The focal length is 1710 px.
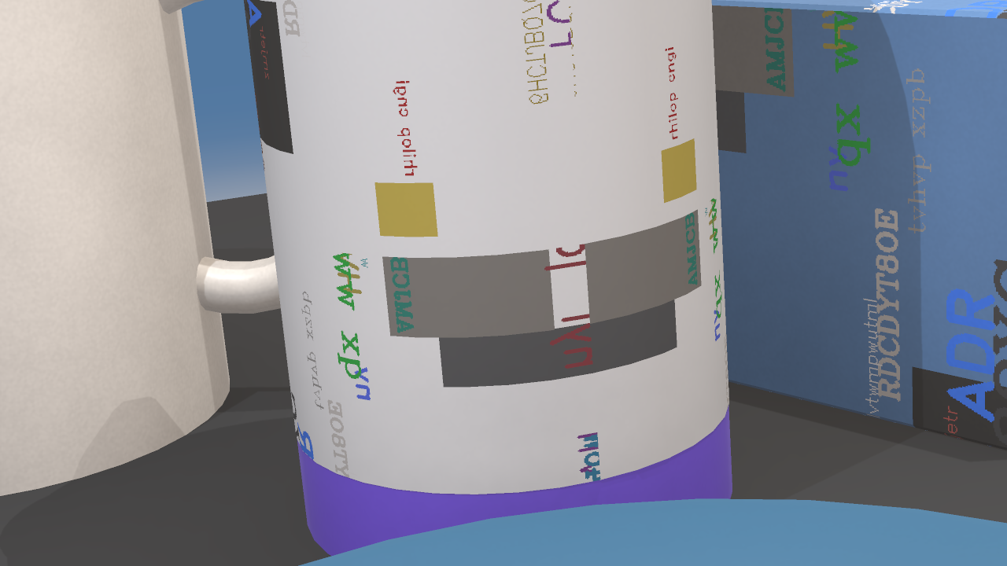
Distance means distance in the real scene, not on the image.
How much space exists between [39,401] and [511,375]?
0.326 ft

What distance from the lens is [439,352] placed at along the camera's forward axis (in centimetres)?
23.6

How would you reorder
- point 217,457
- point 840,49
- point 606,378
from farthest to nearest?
point 217,457, point 840,49, point 606,378

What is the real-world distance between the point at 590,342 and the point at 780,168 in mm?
77

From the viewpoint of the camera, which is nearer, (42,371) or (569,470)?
(569,470)

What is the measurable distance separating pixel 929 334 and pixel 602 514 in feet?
0.27

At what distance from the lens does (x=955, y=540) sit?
0.21m

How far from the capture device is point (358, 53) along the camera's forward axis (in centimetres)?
22.7

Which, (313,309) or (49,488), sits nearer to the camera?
(313,309)

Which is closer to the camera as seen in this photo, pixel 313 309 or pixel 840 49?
pixel 313 309

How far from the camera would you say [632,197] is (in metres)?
0.23

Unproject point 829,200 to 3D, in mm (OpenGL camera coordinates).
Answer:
(56, 14, -292)

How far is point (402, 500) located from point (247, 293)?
8.5cm

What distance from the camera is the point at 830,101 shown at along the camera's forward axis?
28.7 centimetres

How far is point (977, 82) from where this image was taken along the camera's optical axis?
0.27m

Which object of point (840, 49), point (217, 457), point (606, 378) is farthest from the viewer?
point (217, 457)

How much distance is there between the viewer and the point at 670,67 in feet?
0.77

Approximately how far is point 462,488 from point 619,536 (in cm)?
2.8

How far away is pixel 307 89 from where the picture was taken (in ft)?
0.77

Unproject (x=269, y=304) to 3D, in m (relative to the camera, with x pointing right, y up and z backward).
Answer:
(-0.044, -0.004, -0.319)

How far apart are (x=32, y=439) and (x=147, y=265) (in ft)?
0.12

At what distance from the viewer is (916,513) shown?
0.22m

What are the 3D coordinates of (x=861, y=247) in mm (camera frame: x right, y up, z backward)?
(61, 6, -290)
